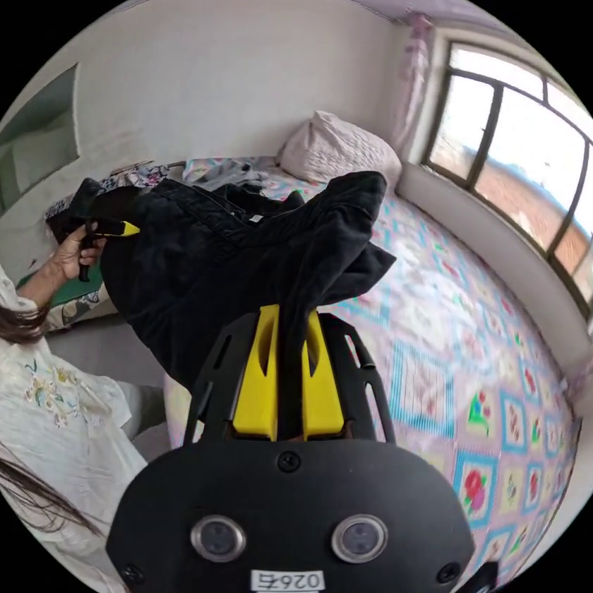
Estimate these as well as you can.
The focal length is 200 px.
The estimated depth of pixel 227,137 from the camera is 1.56 m.
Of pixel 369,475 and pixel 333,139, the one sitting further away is pixel 333,139.
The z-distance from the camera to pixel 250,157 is 1.86 m.
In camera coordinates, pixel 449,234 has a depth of 1.36 m.
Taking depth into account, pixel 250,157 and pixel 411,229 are 1.76 m apart.
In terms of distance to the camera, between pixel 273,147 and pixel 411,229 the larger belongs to pixel 273,147.
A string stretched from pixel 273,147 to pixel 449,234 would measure 1.84 m.
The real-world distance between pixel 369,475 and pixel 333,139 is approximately 1.97 m.
